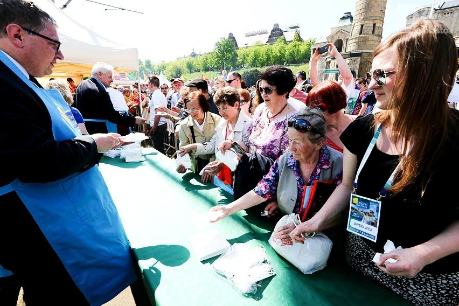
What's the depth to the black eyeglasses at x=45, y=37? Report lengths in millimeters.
874 millimeters, roughly.
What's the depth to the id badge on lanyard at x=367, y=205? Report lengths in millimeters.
869 millimeters, roughly.
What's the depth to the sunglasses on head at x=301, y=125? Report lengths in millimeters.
1073 millimeters, roughly.
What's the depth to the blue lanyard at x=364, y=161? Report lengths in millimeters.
887 millimeters, roughly.
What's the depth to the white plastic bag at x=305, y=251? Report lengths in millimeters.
955 millimeters, roughly.
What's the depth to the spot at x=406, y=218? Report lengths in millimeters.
816 millimeters, roughly.
